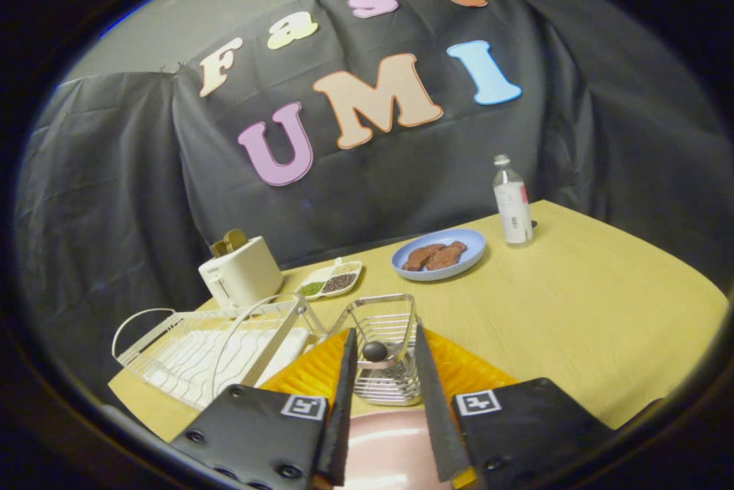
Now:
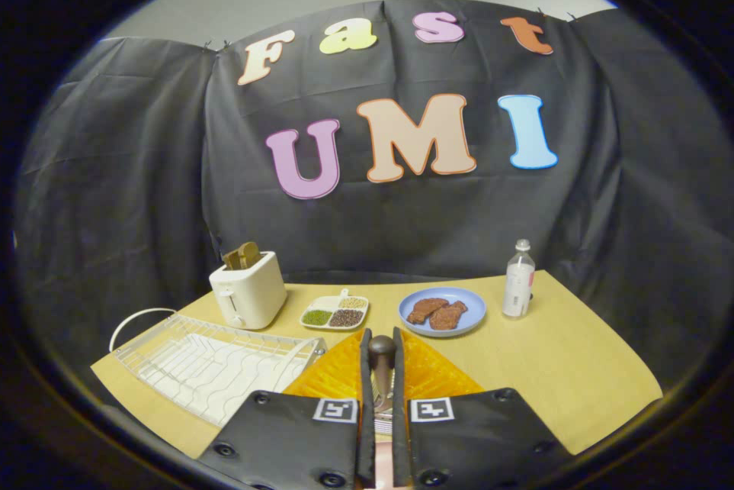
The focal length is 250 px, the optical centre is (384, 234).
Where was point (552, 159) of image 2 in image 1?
[516, 90]
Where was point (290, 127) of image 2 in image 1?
[257, 121]
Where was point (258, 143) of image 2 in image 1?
[231, 145]
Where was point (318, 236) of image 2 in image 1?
[306, 217]
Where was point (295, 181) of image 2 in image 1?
[272, 169]
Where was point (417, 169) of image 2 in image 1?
[385, 127]
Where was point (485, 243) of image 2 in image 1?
[475, 185]
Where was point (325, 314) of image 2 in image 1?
[318, 285]
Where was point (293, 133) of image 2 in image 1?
[261, 125]
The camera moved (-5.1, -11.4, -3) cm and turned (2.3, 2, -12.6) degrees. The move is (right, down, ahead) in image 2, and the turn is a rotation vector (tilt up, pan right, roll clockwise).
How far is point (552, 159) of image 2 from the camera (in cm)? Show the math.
In image 1: (516, 90)
Lens distortion: too large to triangulate
Depth: about 68.3 cm
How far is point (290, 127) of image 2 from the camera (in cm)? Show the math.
In image 1: (257, 121)
Lens distortion: too large to triangulate
Depth: about 82.3 cm
